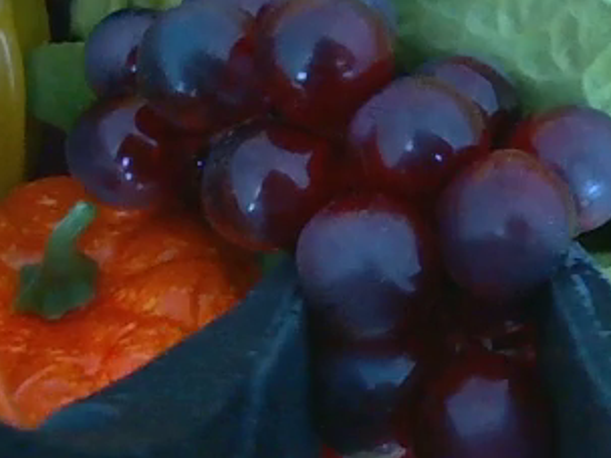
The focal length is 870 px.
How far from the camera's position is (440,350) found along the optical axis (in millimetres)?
121

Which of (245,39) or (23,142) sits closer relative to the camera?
(245,39)

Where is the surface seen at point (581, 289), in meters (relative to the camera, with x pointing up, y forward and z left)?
(-0.008, 0.111, -0.036)

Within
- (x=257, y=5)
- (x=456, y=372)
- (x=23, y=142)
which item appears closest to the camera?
(x=456, y=372)

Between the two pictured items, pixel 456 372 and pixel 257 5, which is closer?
pixel 456 372

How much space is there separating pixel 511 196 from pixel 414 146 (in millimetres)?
15

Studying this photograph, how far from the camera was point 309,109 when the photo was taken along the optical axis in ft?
0.417

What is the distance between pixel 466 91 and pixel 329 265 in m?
0.036

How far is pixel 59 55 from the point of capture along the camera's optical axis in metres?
0.172

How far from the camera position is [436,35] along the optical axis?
14.2 centimetres

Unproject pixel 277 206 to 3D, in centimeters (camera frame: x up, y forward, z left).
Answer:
(0.3, 12.7, 0.4)

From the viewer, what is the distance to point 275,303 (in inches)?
4.43

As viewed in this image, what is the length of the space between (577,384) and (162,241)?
81mm

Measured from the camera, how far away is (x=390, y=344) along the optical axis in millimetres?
118

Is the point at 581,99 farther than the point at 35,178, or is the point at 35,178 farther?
the point at 35,178

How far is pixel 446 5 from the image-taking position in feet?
0.460

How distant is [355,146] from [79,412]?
57mm

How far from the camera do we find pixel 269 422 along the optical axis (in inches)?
3.53

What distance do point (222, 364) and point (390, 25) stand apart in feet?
0.213

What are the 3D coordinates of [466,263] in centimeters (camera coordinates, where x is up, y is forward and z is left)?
(-0.4, 11.4, -2.1)

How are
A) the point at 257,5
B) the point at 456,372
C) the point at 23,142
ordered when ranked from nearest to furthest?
the point at 456,372 → the point at 257,5 → the point at 23,142

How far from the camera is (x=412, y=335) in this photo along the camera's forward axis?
119mm

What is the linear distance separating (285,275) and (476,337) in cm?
2.8
